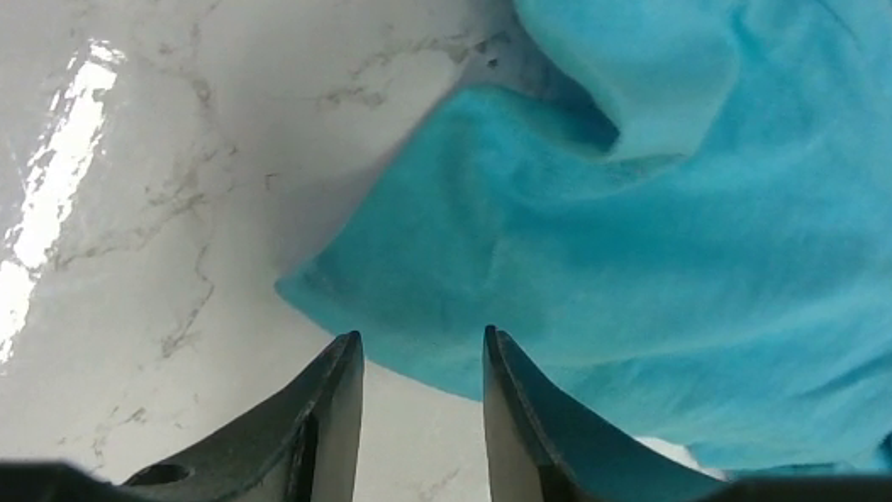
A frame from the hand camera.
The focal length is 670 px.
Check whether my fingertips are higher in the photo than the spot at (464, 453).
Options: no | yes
yes
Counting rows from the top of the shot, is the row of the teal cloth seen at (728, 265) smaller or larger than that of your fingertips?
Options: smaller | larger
smaller
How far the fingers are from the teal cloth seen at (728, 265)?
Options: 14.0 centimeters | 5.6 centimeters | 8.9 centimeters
8.9 centimeters
